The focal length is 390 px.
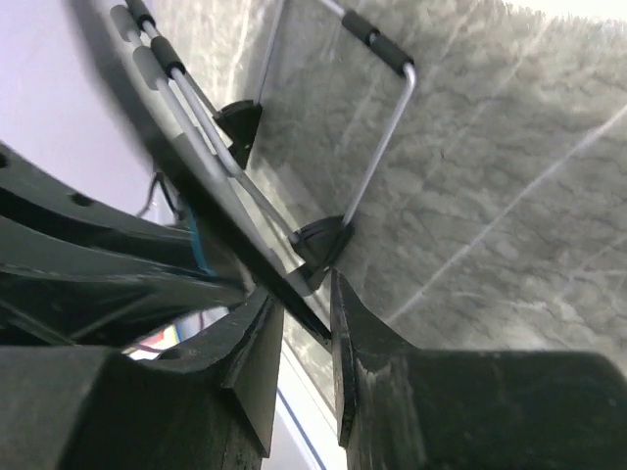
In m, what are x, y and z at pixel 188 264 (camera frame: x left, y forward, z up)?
(0.062, 0.180, -0.015)

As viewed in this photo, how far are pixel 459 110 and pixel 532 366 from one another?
162 mm

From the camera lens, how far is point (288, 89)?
0.294 meters

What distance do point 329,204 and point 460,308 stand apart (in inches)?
4.66

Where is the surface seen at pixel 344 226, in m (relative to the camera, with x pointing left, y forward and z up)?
(-0.015, 0.256, 0.004)

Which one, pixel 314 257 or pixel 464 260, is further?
pixel 314 257

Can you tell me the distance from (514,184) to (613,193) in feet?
0.116

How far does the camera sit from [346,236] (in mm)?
256

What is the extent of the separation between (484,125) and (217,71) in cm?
32.8

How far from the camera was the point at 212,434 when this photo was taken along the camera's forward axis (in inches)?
1.72

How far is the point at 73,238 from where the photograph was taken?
0.540 ft

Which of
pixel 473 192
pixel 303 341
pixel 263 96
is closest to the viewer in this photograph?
pixel 303 341

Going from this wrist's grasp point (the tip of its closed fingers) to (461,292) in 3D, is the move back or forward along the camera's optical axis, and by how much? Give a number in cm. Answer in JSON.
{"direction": "forward", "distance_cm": 4.0}

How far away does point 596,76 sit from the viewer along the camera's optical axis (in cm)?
12.9

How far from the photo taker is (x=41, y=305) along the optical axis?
0.162 metres

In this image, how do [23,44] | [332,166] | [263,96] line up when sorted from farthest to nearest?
[23,44] → [263,96] → [332,166]

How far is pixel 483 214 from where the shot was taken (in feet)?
0.566

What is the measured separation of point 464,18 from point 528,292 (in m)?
0.121

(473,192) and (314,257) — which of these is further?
(314,257)

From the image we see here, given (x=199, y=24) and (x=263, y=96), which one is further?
(x=199, y=24)

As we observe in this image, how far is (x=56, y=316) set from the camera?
0.551 feet

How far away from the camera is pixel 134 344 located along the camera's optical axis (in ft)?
0.629

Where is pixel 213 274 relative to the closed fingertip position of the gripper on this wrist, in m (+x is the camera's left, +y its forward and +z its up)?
(0.045, 0.031, -0.001)

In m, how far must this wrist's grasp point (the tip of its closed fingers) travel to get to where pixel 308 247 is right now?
0.100

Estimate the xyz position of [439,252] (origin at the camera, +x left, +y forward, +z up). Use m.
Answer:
(-0.060, 0.197, -0.010)

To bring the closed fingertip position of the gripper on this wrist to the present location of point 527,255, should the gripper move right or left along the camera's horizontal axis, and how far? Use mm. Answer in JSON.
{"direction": "right", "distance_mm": 91}

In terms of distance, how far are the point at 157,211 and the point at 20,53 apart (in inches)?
13.66
